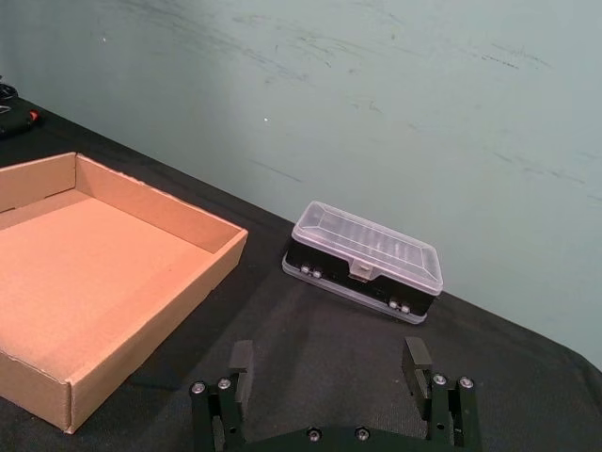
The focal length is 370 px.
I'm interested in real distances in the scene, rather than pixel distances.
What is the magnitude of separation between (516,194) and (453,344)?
37.0cm

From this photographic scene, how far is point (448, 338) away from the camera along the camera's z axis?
373 millimetres

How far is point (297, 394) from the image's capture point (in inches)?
10.23

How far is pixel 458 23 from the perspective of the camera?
561 millimetres

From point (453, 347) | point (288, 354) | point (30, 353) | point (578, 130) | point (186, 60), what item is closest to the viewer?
point (30, 353)

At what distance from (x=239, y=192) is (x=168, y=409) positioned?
2.013 ft

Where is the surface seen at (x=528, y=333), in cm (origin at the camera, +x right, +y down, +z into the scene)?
(26.6, 12.5, 42.8)

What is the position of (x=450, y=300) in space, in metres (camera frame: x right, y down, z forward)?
(0.177, 0.087, 0.435)

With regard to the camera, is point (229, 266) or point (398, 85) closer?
point (229, 266)

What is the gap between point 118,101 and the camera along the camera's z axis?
828 millimetres

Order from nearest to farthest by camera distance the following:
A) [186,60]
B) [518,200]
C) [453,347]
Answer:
[453,347], [518,200], [186,60]

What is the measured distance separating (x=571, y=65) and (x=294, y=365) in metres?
0.579

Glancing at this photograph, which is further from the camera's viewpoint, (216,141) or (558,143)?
(216,141)

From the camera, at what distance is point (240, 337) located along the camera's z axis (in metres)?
0.288

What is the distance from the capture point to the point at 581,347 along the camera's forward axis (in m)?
0.673

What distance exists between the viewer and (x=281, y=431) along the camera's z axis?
23.1 cm

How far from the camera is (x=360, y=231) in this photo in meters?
0.404

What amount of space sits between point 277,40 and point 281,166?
22.9 cm

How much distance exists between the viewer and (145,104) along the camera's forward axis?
2.641 ft

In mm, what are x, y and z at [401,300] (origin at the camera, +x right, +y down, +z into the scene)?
(100, 73, 367)

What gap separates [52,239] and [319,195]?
0.504m

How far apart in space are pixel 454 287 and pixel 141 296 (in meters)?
0.605

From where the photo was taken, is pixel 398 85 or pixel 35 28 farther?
pixel 35 28
